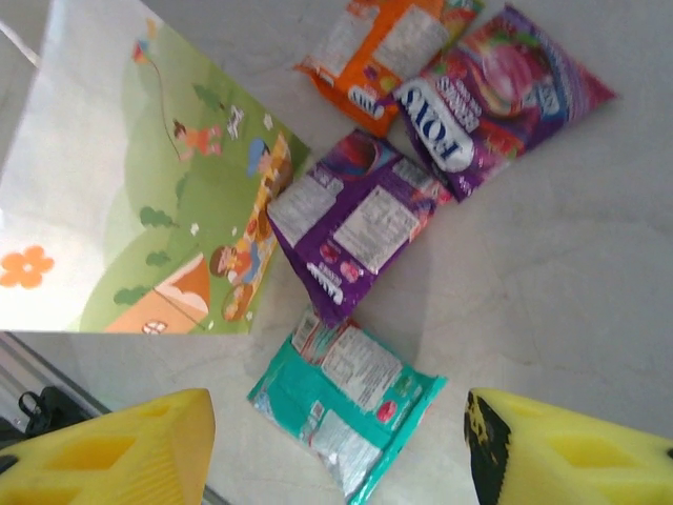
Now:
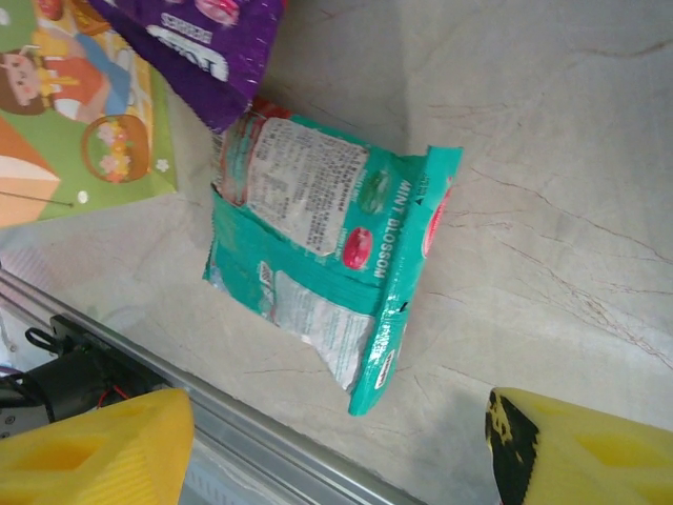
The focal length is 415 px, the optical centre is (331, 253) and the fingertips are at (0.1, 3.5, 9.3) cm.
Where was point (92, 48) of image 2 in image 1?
[254, 248]
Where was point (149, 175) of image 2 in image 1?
[241, 319]
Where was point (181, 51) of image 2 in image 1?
[321, 282]
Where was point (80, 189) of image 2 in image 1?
[212, 320]
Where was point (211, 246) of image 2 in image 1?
[262, 378]
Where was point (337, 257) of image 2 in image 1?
[373, 413]
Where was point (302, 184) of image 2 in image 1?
[363, 368]
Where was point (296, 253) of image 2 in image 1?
[348, 403]
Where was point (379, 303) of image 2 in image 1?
[388, 444]
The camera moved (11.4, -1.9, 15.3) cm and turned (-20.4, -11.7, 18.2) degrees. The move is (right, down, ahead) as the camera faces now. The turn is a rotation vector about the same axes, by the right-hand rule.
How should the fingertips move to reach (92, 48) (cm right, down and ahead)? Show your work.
In image 1: (254, 248)
Lens distortion: small
With the camera's turn undone = (254, 248) rotated by (20.4, 11.7, -18.2) degrees = (315, 109)
Parallax in x = 315 - 92 = 223 px
Pixels from centre = 315 - 331 = -16 px
Depth = (focal length · move right - pixels from centre · move ahead) / parallax = (415 · 11.4 - (-16) · 15.3) / 223 = (4731 - (-244.8)) / 223 = 4975.8 / 223 = 22.3 cm
Right of the camera ≈ -13.1 cm
Down from the camera ≈ -11.2 cm
Offset = (right, down, depth) - fingertips = (-13.1, -11.2, 22.3) - (0.1, 3.5, 9.3) = (-13.2, -14.7, 13.0) cm
Between the fingers? no
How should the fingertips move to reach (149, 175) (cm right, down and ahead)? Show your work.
In image 1: (241, 319)
Lens distortion: small
With the camera's turn undone = (241, 319) rotated by (20.4, 11.7, -18.2) degrees = (328, 183)
Parallax in x = 328 - 149 = 179 px
Pixels from centre = 328 - 331 = -3 px
Depth = (focal length · move right - pixels from centre · move ahead) / parallax = (415 · 11.4 - (-3) · 15.3) / 179 = (4731 - (-45.9)) / 179 = 4776.9 / 179 = 26.7 cm
Right of the camera = (x - centre x) · depth / focal length = (149 - 331) · 26.7 / 415 = -11.7 cm
Down from the camera = (y - centre y) · depth / focal length = (175 - 253) · 26.7 / 415 = -5.0 cm
Offset = (right, down, depth) - fingertips = (-11.7, -5.0, 26.7) - (0.1, 3.5, 9.3) = (-11.8, -8.5, 17.4) cm
Between the fingers? no
